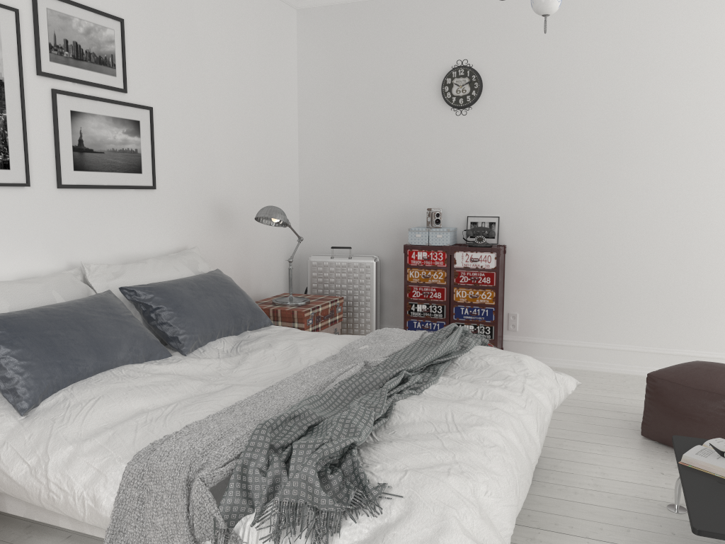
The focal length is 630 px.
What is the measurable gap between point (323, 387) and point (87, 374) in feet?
3.08

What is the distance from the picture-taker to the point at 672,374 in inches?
131

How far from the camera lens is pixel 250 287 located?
192 inches

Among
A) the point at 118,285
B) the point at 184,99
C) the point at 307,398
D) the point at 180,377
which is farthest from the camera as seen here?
the point at 184,99

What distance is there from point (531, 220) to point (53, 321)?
11.4 feet

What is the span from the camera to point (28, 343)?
2.37m

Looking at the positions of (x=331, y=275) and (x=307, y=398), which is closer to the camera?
(x=307, y=398)

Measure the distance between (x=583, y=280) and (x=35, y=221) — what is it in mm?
3675

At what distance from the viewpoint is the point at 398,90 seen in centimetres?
509

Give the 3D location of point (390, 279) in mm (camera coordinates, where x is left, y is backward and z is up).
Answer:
(-237, -5310, -63)

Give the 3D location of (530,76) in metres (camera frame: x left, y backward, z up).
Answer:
(-1.26, -4.70, 1.47)

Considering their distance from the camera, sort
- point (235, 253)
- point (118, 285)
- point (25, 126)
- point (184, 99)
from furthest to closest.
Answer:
point (235, 253), point (184, 99), point (118, 285), point (25, 126)

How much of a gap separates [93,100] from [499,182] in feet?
9.64

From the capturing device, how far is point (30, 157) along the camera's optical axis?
118 inches

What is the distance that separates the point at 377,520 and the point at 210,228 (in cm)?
305

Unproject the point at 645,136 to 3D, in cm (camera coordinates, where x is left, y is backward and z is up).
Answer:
(-201, -446, 96)

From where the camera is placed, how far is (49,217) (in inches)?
123

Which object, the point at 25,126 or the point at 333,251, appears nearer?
the point at 25,126

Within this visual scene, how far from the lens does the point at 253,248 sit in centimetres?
489

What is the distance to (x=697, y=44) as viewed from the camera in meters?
4.28

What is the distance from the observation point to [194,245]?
420 cm

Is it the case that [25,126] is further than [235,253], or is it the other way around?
[235,253]

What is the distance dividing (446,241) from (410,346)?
1.86m
